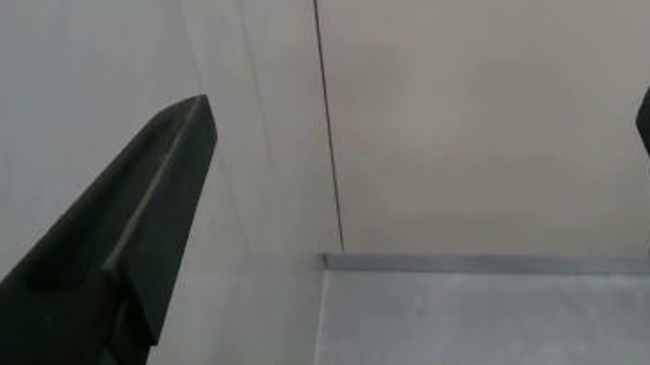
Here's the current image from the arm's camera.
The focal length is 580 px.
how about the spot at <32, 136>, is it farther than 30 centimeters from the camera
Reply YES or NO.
NO
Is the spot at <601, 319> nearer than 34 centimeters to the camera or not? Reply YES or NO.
NO
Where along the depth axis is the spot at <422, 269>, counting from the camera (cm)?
86 centimeters
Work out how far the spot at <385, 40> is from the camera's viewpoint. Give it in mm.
531 millimeters
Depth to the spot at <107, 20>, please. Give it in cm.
23 centimeters
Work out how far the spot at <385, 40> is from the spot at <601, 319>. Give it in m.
0.53 meters
